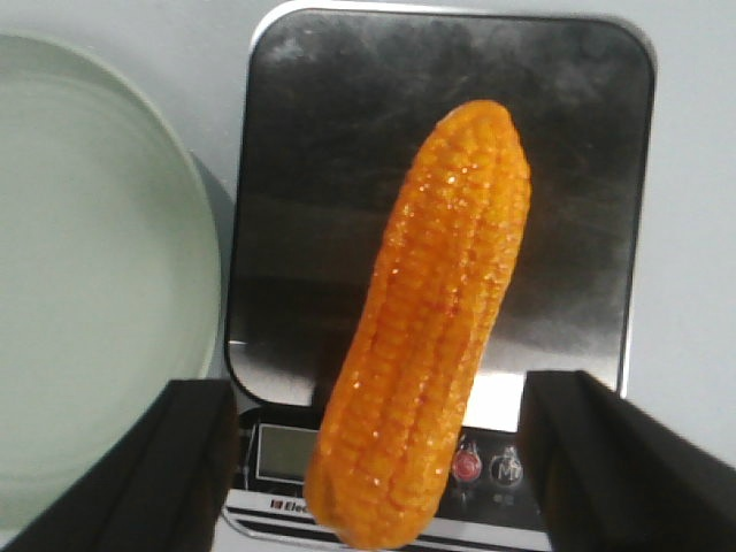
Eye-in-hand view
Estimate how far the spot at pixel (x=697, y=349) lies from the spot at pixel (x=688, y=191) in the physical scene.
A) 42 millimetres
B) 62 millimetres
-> B
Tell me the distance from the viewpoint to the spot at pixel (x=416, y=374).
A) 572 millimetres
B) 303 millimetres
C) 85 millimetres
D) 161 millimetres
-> D
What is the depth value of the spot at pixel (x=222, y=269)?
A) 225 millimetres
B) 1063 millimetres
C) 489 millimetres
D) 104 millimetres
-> A
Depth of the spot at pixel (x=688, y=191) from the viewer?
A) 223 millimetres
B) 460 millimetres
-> A
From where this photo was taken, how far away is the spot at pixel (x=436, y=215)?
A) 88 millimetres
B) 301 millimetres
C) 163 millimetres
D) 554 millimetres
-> C
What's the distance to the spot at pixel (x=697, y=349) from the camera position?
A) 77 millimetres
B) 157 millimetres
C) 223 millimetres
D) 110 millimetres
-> C
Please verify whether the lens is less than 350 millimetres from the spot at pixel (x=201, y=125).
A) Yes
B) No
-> A
